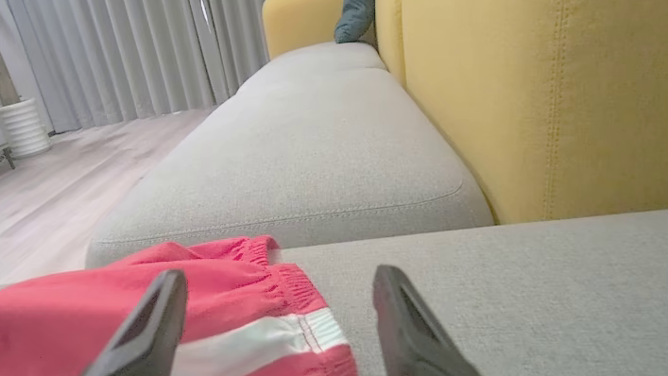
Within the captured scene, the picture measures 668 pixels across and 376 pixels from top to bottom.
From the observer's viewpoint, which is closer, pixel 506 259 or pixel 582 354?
pixel 582 354

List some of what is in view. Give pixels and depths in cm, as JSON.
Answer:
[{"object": "yellow backrest", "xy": [660, 38], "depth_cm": 45.2}]

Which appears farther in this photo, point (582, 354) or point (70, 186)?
point (70, 186)

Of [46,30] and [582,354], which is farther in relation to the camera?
[46,30]

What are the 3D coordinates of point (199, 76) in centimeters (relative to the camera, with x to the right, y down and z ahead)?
(-108.1, -89.0, 376.9)

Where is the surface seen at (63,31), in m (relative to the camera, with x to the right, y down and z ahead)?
(-2.159, -1.261, 3.639)

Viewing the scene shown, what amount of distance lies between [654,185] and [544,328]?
313 mm

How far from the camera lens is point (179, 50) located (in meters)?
3.70

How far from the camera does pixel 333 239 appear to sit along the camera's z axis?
57.5cm

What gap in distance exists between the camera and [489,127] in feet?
2.06

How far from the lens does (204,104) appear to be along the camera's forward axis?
12.592 ft

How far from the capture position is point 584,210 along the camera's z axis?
0.52 metres

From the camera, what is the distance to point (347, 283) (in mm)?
333

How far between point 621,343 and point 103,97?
4206 millimetres

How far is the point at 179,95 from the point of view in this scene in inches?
150.14

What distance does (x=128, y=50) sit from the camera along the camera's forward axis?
12.106 feet

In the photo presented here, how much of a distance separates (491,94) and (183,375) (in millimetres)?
532

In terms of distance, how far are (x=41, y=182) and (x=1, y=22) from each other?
6.293 feet
